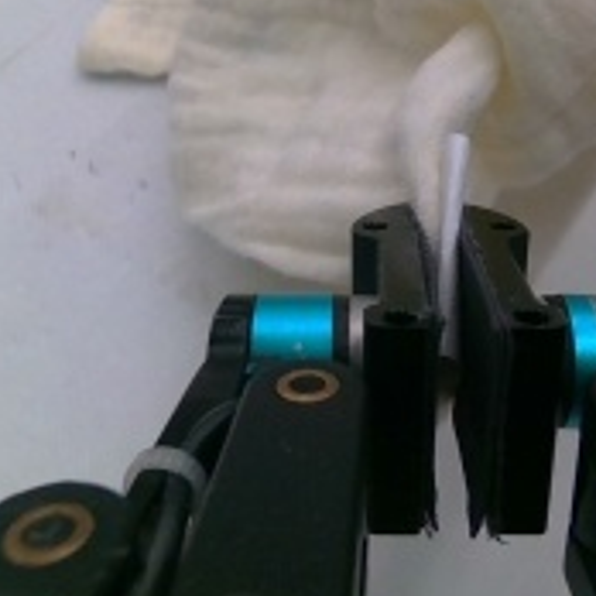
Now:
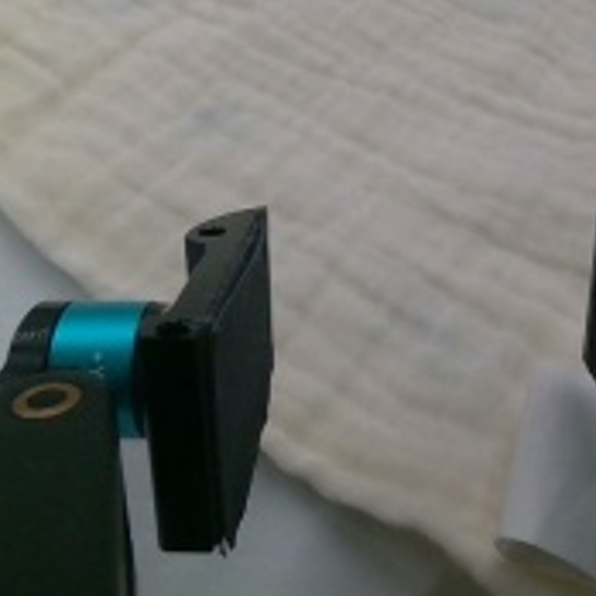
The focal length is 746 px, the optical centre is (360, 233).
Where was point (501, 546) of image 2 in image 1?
out of view
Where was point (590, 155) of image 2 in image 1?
hidden
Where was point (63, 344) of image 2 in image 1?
on the gripper
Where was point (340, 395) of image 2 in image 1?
out of view
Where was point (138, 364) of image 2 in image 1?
on the gripper
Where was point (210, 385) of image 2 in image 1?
on the gripper
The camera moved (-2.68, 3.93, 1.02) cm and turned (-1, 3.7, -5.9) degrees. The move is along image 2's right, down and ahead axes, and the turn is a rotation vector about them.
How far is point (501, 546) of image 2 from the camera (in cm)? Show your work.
Same point in image 1: out of view, so can't triangulate
Depth by eye ≈ 11.9 cm
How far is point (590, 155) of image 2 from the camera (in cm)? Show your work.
Same point in image 1: hidden, so can't triangulate
Depth by eye ≈ 16.6 cm
